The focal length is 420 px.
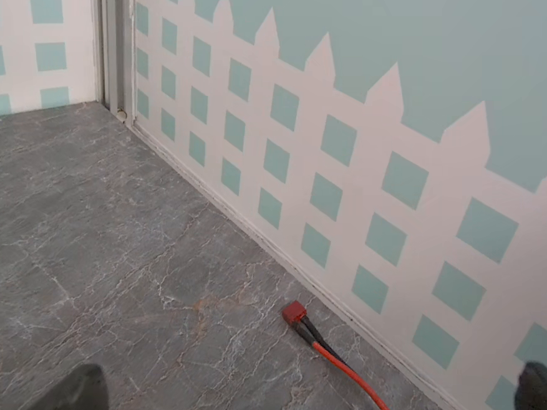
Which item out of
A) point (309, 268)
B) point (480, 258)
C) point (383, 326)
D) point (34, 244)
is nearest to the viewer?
point (480, 258)

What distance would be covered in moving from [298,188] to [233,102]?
0.104 m

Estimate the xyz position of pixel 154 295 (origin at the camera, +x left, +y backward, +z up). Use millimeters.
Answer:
(78, -295, -55)

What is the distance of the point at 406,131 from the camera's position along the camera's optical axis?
0.275 metres

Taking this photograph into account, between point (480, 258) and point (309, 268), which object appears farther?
point (309, 268)

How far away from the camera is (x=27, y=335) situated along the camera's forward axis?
26.2 centimetres

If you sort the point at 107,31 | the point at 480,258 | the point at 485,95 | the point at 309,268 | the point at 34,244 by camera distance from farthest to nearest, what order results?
the point at 107,31 → the point at 309,268 → the point at 34,244 → the point at 480,258 → the point at 485,95

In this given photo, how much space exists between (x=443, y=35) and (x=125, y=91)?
412mm

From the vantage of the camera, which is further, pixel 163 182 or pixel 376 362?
pixel 163 182

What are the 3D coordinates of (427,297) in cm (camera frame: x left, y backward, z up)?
(-11.4, -30.5, -6.2)

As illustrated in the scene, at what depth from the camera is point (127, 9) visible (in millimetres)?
480

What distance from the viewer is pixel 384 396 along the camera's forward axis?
257 millimetres

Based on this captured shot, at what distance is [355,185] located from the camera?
1.061 ft

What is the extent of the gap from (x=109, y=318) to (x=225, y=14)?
0.252 m

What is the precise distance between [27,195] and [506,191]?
1.169 ft

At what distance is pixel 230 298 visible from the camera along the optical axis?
30.0 centimetres

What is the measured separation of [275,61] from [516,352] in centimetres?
26.6

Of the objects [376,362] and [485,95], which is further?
[376,362]

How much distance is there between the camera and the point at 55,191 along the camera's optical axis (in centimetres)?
36.7

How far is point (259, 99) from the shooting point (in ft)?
1.223

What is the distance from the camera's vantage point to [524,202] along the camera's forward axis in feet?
0.766

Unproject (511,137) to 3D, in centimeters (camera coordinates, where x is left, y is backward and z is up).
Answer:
(-13.8, -22.6, 3.6)

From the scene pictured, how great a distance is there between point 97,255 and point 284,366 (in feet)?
0.506
